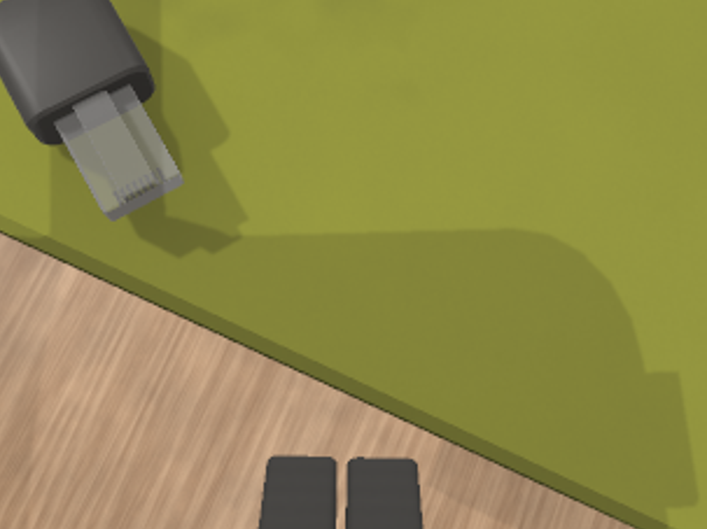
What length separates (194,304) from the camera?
120 millimetres

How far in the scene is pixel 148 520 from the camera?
86.6cm

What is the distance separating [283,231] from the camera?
12.2 centimetres

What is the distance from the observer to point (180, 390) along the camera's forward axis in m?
0.885

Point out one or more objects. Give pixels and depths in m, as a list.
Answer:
- plug (82,89): 0.107 m

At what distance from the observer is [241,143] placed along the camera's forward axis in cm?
12.3

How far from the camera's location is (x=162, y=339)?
0.889 metres
